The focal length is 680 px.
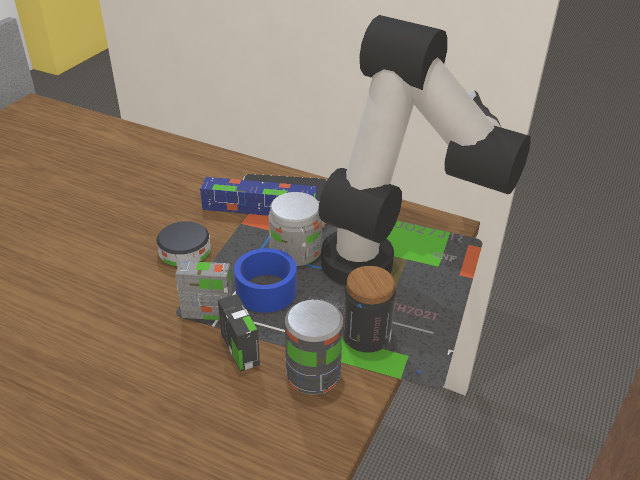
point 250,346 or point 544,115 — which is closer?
point 250,346

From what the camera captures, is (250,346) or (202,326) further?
(202,326)

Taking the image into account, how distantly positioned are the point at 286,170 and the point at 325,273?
1.040 ft

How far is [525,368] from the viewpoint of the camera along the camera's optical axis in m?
1.999

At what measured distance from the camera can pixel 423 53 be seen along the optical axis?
0.925m

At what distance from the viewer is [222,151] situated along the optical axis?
138.4 centimetres

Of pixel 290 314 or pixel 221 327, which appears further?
pixel 221 327

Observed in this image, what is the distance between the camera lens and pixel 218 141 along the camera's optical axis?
1.793 m

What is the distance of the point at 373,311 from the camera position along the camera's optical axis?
0.909m

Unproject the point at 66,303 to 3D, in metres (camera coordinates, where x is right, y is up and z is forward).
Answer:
(-0.384, -0.096, 1.036)

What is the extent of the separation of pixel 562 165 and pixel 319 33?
1728mm

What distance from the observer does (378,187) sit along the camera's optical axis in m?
1.001

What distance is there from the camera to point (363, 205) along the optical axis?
992 mm

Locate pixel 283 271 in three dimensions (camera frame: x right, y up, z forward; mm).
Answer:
(-57, -50, 1074)

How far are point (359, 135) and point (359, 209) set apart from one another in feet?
0.356

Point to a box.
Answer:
[245, 195]

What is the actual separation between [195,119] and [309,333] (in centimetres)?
108.2

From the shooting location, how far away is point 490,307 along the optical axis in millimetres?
2196
